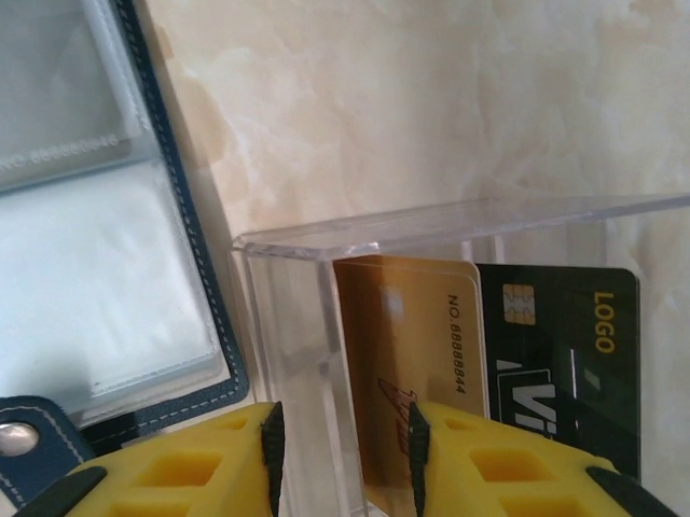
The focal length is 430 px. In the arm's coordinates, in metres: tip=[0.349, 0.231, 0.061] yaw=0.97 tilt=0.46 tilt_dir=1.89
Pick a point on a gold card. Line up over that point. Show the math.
Gold card: at (411, 311)
Going straight down, the gripper lands at: (303, 356)
Gap right in the picture ≈ 0.021 m
Gap up in the picture ≈ 0.021 m
Picture right, in the arm's axes = (cos(yaw), sin(yaw)) = (cos(0.97), sin(0.97)) = (0.565, 0.825)
Picture up, in the arm's axes = (-sin(yaw), cos(yaw)) = (-0.825, 0.565)
Move = gap right × picture right + gap up × picture up = 0.021 × (0.565, 0.825) + 0.021 × (-0.825, 0.565) = (-0.005, 0.029) m
New position = tip + move = (0.349, 0.231) + (-0.005, 0.029) = (0.344, 0.260) m
Length of the move = √((-0.005)² + 0.029²) = 0.029 m
Lined up before the move (within 0.02 m)? 0.029 ≥ 0.02, so no
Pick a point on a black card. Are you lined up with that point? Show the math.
Black card: at (562, 325)
Going straight down, the gripper lands at: (303, 356)
Gap right in the picture ≈ 0.056 m
Gap up in the picture ≈ 0.019 m
Picture right, in the arm's axes = (cos(yaw), sin(yaw)) = (cos(0.97), sin(0.97)) = (0.565, 0.825)
Picture up, in the arm's axes = (-sin(yaw), cos(yaw)) = (-0.825, 0.565)
Move = gap right × picture right + gap up × picture up = 0.056 × (0.565, 0.825) + 0.019 × (-0.825, 0.565) = (0.016, 0.057) m
New position = tip + move = (0.349, 0.231) + (0.016, 0.057) = (0.365, 0.288) m
Length of the move = √(0.016² + 0.057²) = 0.059 m
Lined up (within 0.02 m)? 0.059 ≥ 0.02, so no
